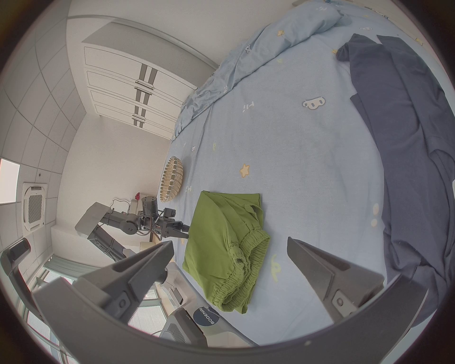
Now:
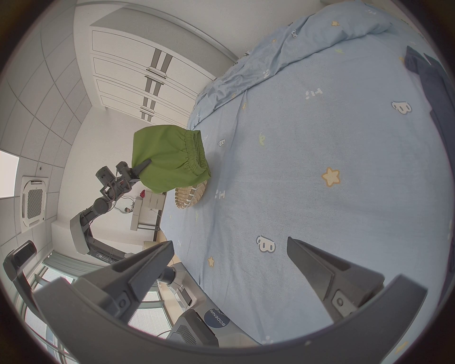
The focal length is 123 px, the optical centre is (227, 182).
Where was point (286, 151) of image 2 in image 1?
[224, 154]
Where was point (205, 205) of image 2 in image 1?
[180, 199]
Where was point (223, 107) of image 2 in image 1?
[198, 117]
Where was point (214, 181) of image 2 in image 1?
[186, 179]
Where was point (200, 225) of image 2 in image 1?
[177, 215]
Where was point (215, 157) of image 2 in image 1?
[188, 160]
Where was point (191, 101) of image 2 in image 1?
[177, 108]
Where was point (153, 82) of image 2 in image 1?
[143, 92]
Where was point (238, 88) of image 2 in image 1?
[208, 102]
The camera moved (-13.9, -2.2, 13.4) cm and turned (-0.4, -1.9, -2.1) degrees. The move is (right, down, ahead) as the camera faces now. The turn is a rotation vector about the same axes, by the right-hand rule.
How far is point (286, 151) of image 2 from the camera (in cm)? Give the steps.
In image 1: (224, 154)
Lens distortion: too large to triangulate
Depth by eye ~ 28.3 cm
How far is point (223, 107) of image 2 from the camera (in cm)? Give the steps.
In image 1: (198, 117)
Lens distortion: too large to triangulate
Depth by eye ~ 66.2 cm
